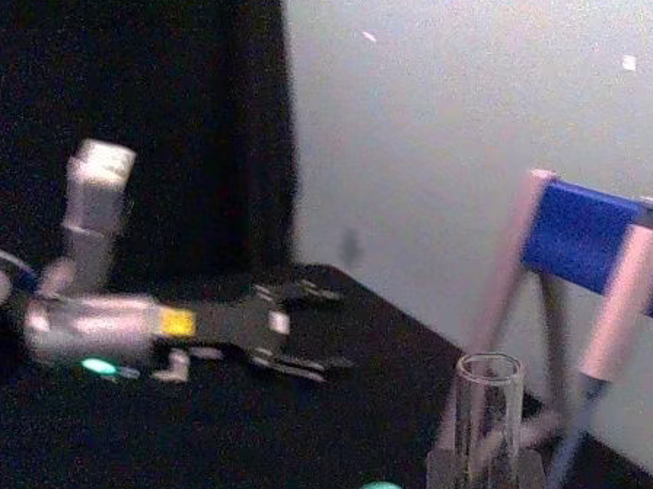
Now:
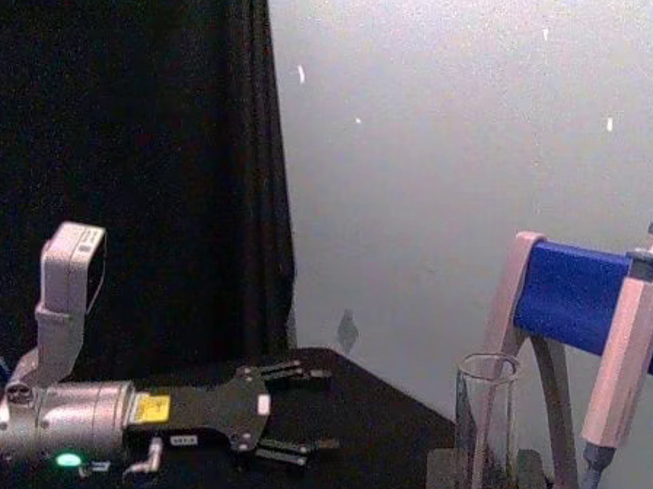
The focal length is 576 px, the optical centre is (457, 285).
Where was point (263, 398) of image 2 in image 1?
[281, 317]
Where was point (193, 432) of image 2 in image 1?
[215, 346]
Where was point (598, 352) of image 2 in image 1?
[601, 292]
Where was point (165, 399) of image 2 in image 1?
[189, 314]
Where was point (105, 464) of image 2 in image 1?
[134, 372]
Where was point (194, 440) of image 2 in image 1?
[217, 353]
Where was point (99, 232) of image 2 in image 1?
[130, 155]
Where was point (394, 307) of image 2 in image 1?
[400, 230]
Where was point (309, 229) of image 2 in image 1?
[316, 146]
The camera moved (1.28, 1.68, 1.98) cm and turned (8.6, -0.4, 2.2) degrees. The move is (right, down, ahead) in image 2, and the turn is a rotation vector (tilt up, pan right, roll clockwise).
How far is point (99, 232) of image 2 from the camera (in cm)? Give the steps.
In image 1: (130, 155)
Lens distortion: small
Without the rotation = (130, 155) rotated by (-8.6, 0.4, -2.2) degrees = (139, 256)
Shift in x = 139 - 99 = 40 px
Pixels from centre = 139 - 457 = -318 px
Depth = (focal length * move right - pixels from centre * move ahead) / shift = (576 * 1.28 - (-318) * 1.98) / 40 = (737.28 - (-629.64)) / 40 = 1366.92 / 40 = 34.2 cm
